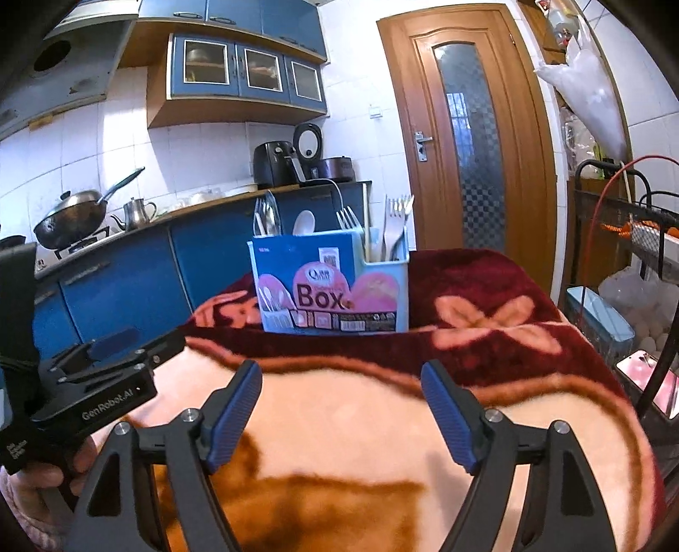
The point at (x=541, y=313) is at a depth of 25.7 centimeters.
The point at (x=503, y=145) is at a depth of 99.5 centimeters.
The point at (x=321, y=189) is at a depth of 119.1 centimeters.
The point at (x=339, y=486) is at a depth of 12.3 centimeters.
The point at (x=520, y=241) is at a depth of 115.8 centimeters.
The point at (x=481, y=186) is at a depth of 117.0 centimeters.
